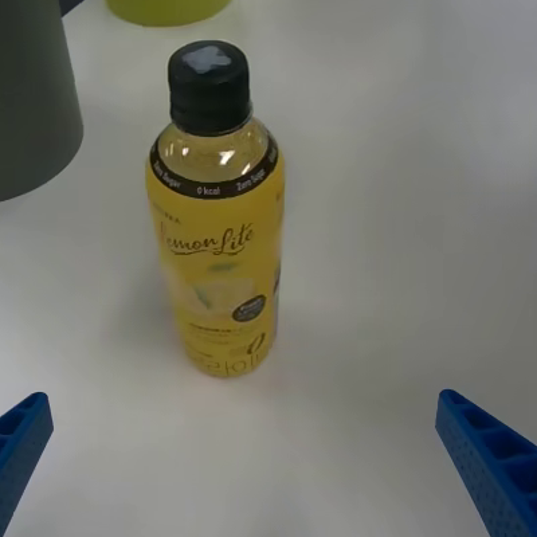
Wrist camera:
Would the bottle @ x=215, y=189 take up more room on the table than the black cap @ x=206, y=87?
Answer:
Yes.
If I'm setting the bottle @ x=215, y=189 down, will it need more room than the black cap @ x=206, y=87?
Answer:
Yes.
